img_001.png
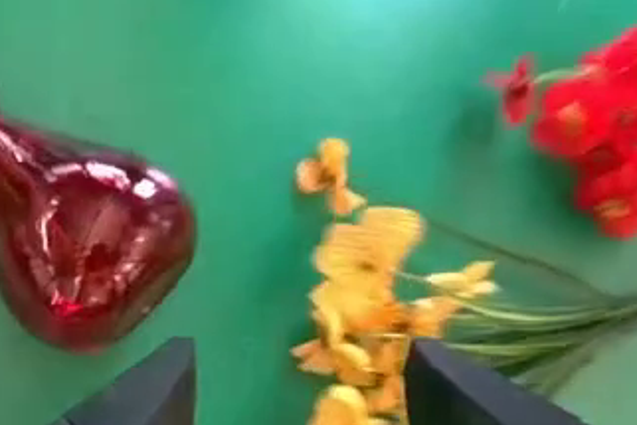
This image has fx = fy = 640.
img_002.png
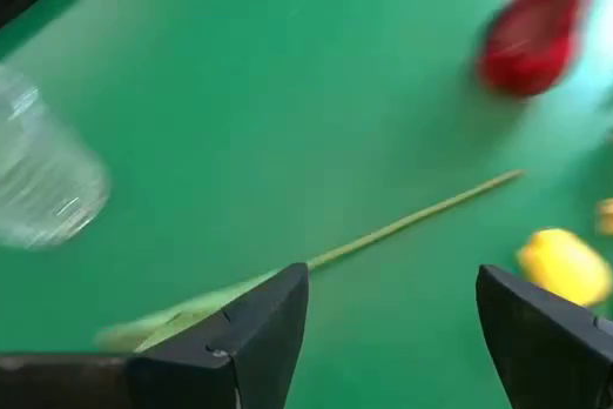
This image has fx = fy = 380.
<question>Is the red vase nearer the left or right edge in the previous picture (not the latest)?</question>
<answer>Left</answer>
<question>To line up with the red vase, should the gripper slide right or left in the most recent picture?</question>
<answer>Right</answer>
